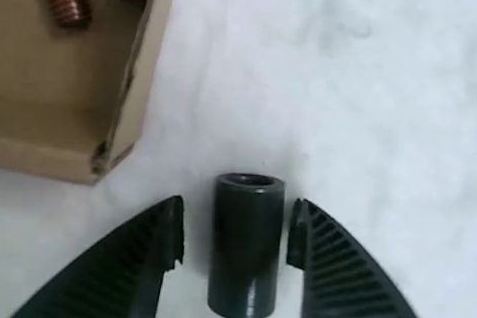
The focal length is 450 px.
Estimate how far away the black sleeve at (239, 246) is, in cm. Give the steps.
True size ≈ 1.7 cm
Opposite edges: (212, 245), (279, 249)
Apparent size = √((279 - 212)² + (249 - 245)²) = 67 px
Distance = focal length · true size / apparent size = 450 · 1.7 / 67 = 11.4 cm
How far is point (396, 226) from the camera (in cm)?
12.8
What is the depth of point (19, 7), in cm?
11.9
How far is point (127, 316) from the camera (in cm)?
8.4
